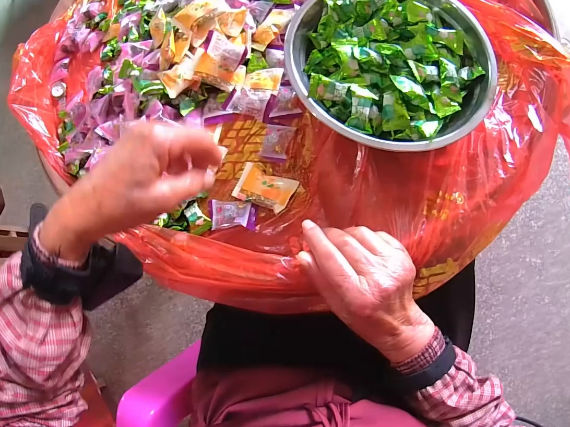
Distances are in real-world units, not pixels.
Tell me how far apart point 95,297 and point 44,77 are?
421mm

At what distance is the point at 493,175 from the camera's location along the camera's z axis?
0.259 meters

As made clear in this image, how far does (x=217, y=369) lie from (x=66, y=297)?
0.269 m

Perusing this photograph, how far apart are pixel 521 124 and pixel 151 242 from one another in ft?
1.333

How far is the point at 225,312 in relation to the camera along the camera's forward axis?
448 mm

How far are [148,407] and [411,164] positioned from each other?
43.2cm

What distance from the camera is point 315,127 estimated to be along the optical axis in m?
0.331

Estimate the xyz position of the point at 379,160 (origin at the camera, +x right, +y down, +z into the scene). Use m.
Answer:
(0.095, -0.053, 0.308)

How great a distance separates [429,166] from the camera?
0.291 m

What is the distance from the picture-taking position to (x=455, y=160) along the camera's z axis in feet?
0.904

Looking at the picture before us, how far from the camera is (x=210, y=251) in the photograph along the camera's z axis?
0.304 meters

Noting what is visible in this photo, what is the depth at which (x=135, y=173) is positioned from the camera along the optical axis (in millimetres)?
191

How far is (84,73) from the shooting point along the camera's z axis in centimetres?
39.8

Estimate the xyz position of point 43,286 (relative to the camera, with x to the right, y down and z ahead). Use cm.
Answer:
(-16.3, 5.1, 16.9)

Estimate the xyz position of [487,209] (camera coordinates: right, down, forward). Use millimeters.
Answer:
(190, -4, 258)

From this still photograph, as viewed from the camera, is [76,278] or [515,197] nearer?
[76,278]

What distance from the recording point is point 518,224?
2.706 feet

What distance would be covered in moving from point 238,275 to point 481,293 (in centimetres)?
84.4

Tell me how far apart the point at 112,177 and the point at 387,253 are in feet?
0.696
